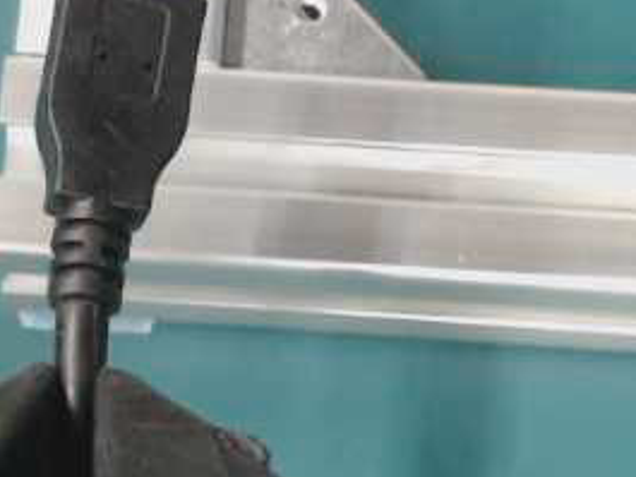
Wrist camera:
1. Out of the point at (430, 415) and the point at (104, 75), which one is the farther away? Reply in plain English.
The point at (430, 415).
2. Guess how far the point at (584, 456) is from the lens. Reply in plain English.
Approximately 23.9 centimeters.
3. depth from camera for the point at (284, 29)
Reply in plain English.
That's 23.2 centimeters.
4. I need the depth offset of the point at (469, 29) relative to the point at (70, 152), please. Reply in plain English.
10.2 centimeters behind.
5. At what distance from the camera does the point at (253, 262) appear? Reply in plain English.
I'd say 21.5 centimeters.
